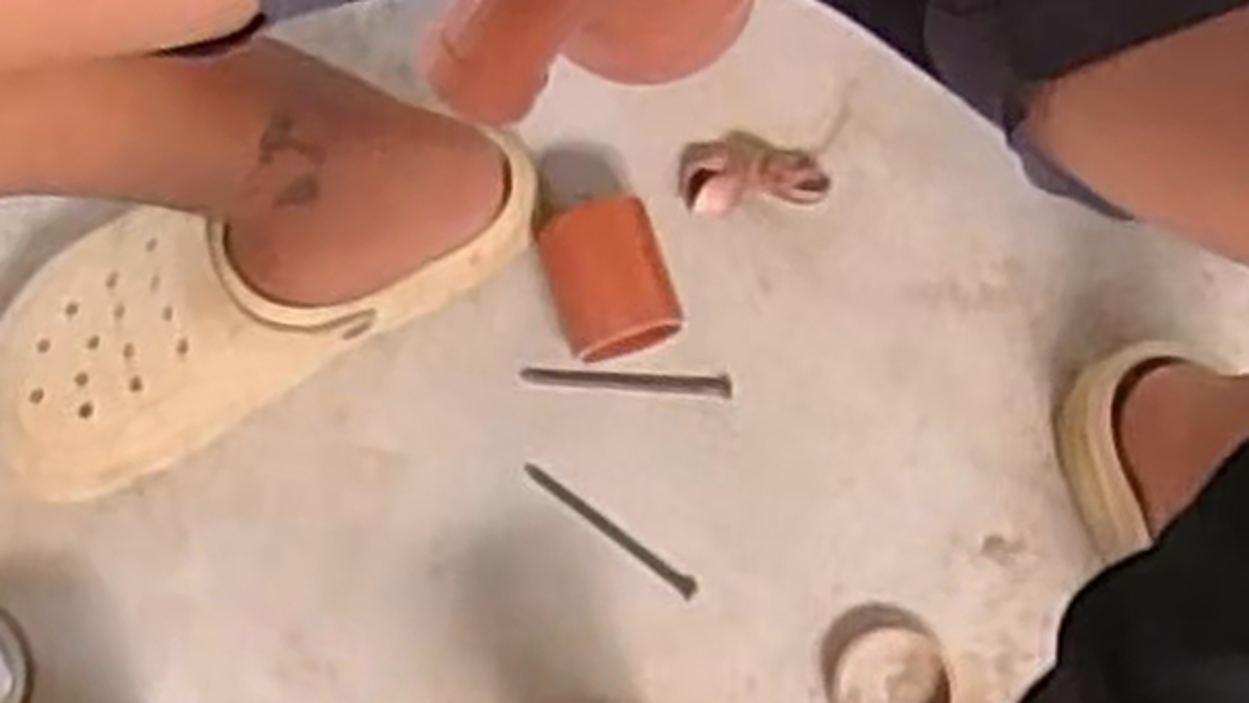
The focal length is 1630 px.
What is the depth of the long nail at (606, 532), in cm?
78.6
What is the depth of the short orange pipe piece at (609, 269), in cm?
79.1
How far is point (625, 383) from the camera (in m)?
0.80
